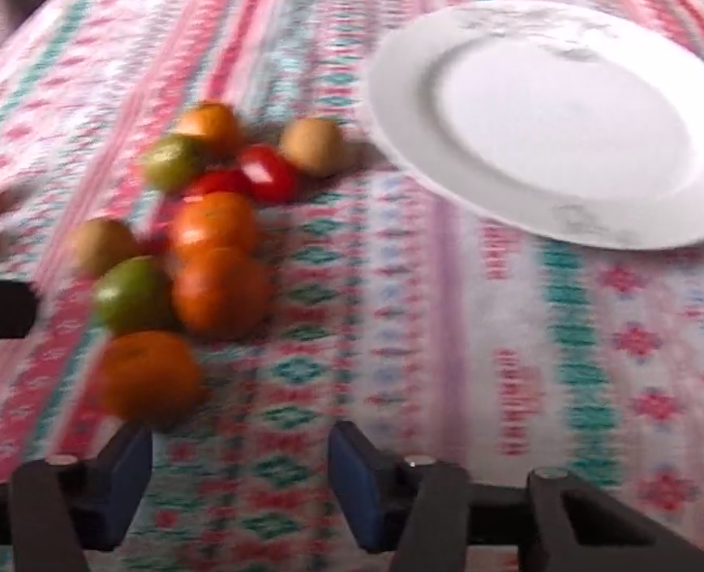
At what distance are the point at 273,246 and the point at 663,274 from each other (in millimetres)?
163

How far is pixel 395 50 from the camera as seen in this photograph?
31.6cm

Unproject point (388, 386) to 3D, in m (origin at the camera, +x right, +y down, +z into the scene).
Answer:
(0.013, 0.033, 0.197)

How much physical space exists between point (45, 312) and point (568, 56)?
310 millimetres

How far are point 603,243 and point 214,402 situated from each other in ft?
0.503

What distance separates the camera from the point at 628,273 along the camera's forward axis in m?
0.224

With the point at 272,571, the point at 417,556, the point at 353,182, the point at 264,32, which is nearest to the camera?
the point at 417,556

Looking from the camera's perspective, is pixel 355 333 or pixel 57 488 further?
pixel 355 333

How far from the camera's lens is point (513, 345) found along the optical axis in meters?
0.206

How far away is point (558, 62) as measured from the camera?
31.8cm

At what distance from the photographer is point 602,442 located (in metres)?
0.177

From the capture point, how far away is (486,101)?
29.6cm

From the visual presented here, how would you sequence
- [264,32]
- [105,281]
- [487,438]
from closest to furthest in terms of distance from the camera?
[487,438] → [105,281] → [264,32]

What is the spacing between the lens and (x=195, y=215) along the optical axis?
0.756 feet

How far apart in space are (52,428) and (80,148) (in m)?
0.181

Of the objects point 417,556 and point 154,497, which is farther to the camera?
point 154,497

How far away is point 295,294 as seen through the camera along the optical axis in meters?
0.229

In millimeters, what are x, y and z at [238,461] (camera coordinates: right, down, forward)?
(-34, 55, 181)

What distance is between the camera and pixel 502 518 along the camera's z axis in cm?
9.0

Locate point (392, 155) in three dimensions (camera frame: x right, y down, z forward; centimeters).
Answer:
(1.8, -5.6, 25.5)

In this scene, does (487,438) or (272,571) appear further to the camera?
(487,438)

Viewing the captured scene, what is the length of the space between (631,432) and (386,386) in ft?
0.277

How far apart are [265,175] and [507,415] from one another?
0.472ft
